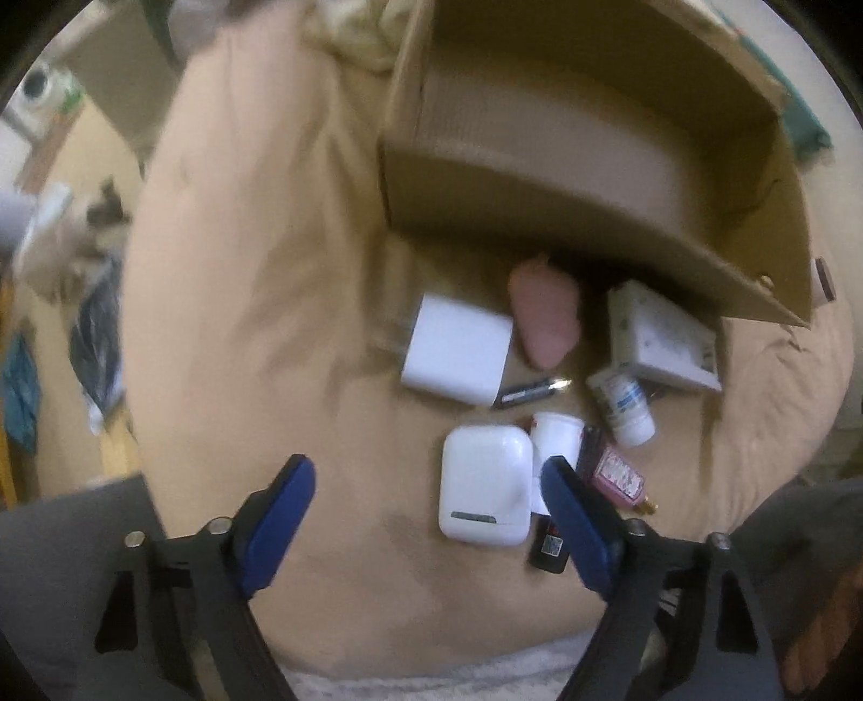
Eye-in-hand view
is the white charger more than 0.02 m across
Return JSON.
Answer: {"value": true}
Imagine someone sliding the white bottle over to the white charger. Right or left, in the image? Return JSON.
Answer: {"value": "left"}
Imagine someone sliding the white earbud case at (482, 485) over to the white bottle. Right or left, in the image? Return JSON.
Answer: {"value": "right"}
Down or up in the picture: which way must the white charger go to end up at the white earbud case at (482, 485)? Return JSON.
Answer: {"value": "down"}
